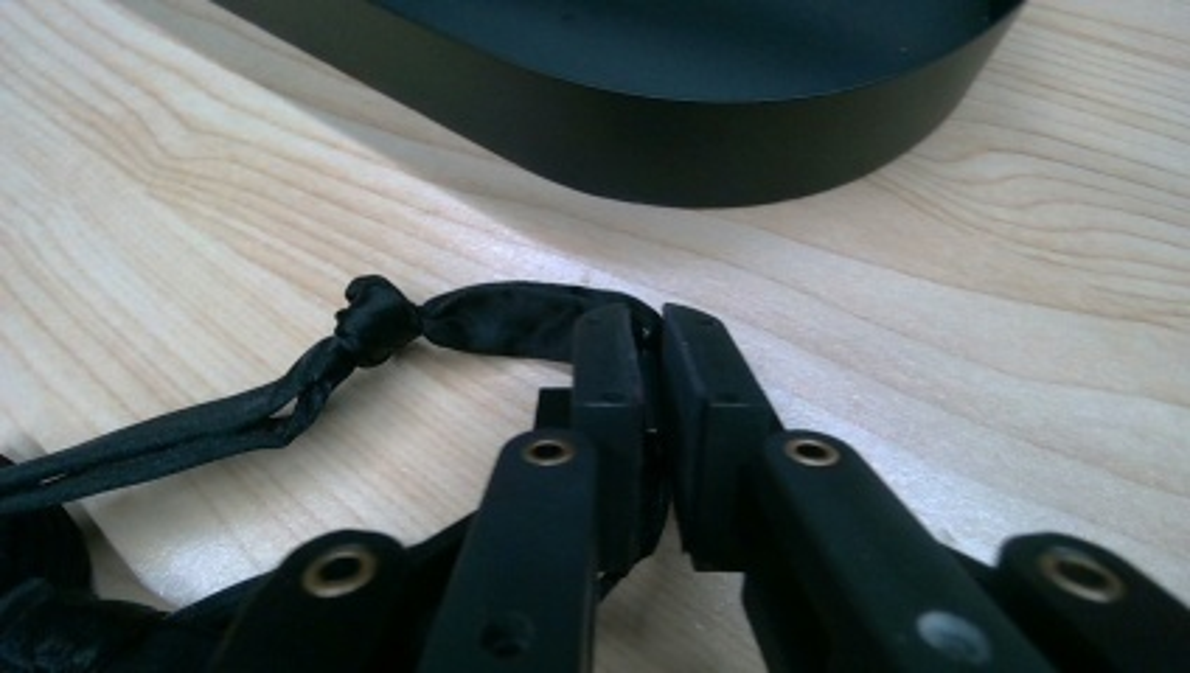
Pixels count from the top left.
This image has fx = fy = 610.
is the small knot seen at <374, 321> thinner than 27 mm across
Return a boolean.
True
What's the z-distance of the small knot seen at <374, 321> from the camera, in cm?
9.5 cm.
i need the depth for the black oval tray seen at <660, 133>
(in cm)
11.0 cm.
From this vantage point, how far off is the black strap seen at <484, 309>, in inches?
3.9 in.
